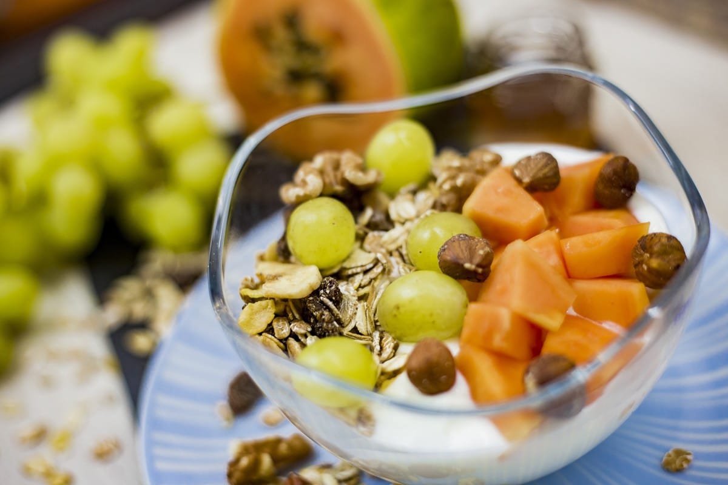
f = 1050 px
1. Can you estimate how far the papaya chunk located at (528, 287) is from the point at (414, 173)? Measure in inches. Digits only.
2.8
2. Work out how far the papaya chunk located at (528, 287) is from the camera's viewpoint. Measure in inches. Digits only.
9.9
3. Calculate the distance from the green grape located at (422, 307) to the hazelnut located at (549, 374). Measure in inches. Digits only.
1.5
4. Which is closer to the camera if you compare the point at (188, 394) and the point at (312, 251)?
point at (312, 251)
5. I want to know how far the green grape located at (422, 307) is from the camera. Measure in inches. Digits only.
10.2
